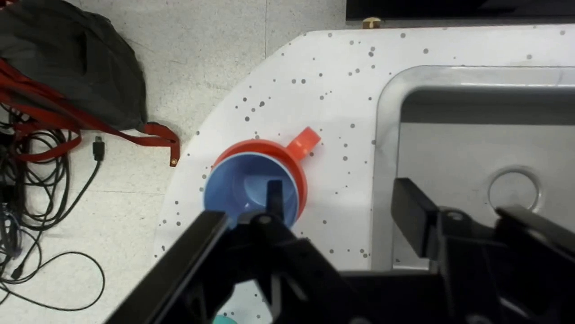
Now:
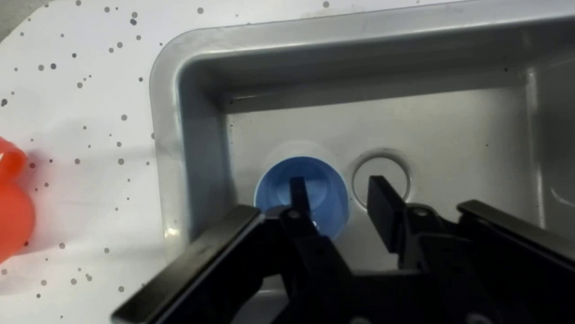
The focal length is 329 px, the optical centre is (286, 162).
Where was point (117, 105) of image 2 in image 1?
[348, 115]
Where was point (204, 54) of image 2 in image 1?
[426, 85]
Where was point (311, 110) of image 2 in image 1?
[469, 128]
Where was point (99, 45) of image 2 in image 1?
[341, 69]
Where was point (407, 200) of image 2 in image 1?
[533, 209]
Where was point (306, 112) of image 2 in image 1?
[465, 129]
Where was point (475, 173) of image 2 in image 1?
out of view
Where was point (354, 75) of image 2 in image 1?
[512, 105]
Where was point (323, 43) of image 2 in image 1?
[518, 87]
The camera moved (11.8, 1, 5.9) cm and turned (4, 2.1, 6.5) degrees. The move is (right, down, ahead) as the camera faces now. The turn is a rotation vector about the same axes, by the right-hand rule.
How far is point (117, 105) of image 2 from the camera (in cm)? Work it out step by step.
Same point in image 1: (348, 115)
Lens distortion: small
Without the rotation = (348, 115) rotated by (-4, -2.1, -6.5) degrees = (331, 132)
Parallax in x = 331 − 117 = 214 px
Pixels from centre = 331 − 286 = 45 px
Depth = (focal length × move right − pixels from centre × move ahead) ÷ parallax = (329 × 11.8 − 45 × 5.9) ÷ 214 = (3882.2 − 265.5) ÷ 214 = 3616.7 ÷ 214 = 16.9 cm
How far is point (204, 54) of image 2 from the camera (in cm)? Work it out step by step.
Same point in image 1: (426, 85)
Lens distortion: small
Without the rotation = (426, 85) rotated by (-4, -2.1, -6.5) degrees = (402, 96)
Parallax in x = 402 − 204 = 198 px
Pixels from centre = 402 − 286 = 116 px
Depth = (focal length × move right − pixels from centre × move ahead) ÷ parallax = (329 × 11.8 − 116 × 5.9) ÷ 198 = (3882.2 − 684.4) ÷ 198 = 3197.8 ÷ 198 = 16.2 cm
